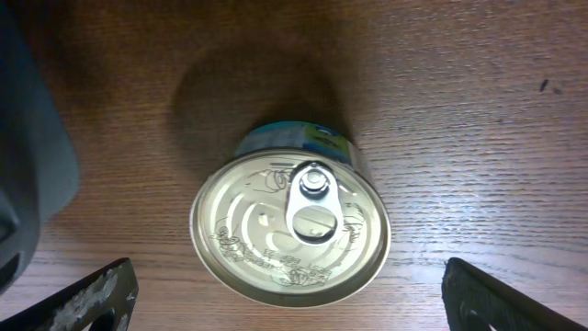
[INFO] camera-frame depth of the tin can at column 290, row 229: 11.3 centimeters
